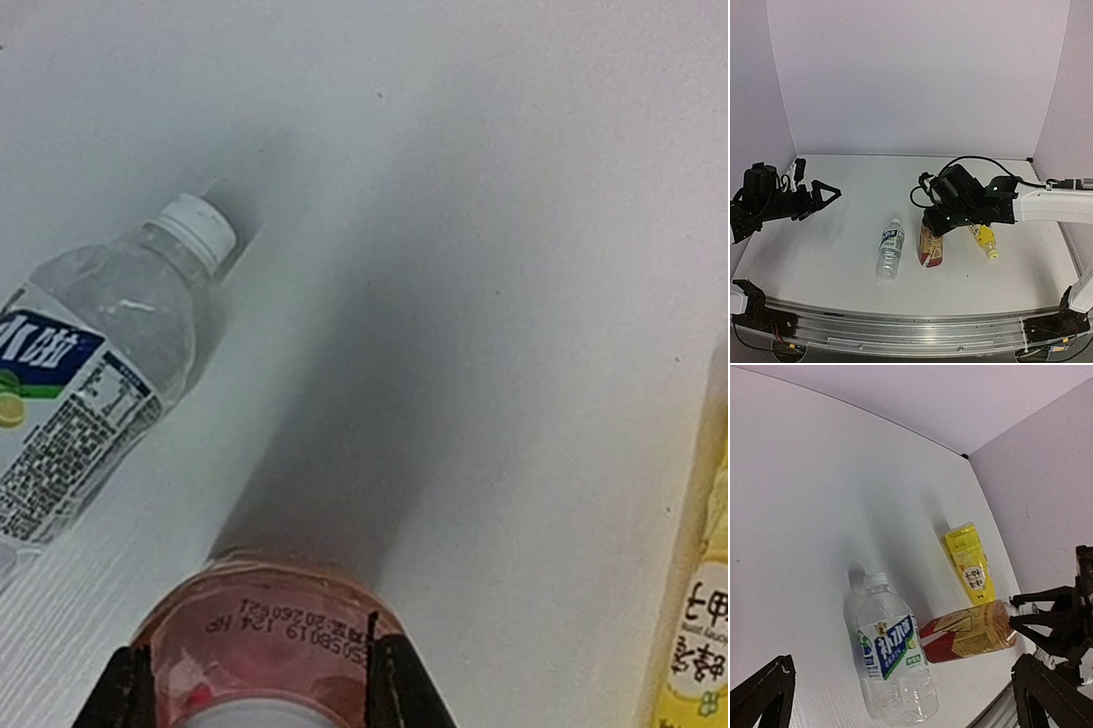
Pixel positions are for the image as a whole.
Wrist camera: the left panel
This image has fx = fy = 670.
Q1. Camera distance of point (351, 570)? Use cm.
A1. 24.8 centimeters

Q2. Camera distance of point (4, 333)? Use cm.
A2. 18.9 centimeters

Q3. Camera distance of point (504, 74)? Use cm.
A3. 31.3 centimeters

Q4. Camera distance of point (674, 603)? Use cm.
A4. 26.0 centimeters

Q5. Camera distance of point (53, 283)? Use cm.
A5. 19.8 centimeters

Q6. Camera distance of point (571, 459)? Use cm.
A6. 26.9 centimeters

